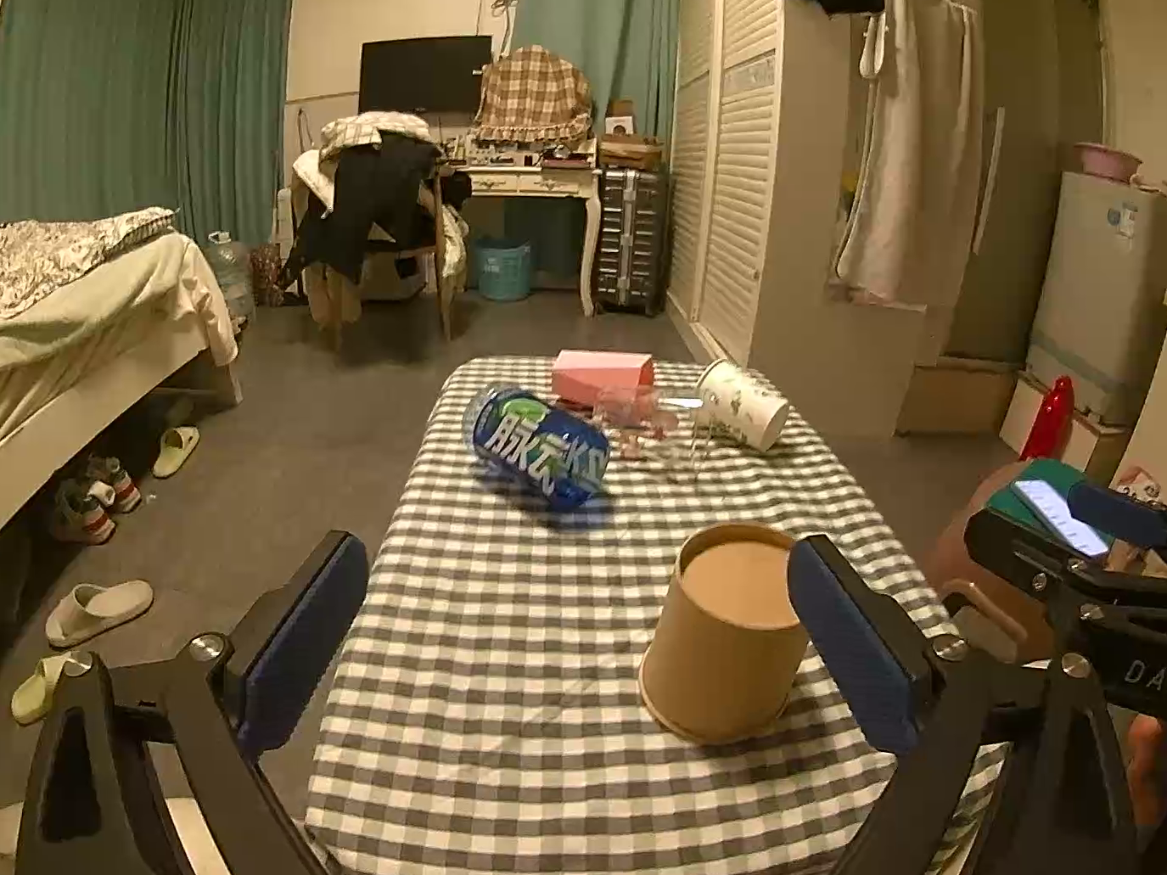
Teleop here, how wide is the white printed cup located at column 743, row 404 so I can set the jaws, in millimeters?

56 millimeters

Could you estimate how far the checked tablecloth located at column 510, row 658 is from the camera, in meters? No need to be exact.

0.26 meters

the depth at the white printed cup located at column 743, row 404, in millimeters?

474 millimeters

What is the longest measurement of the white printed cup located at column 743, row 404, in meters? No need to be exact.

0.09 meters

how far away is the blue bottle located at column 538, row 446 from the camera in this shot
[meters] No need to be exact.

0.38 meters

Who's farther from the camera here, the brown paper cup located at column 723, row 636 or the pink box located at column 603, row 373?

The pink box

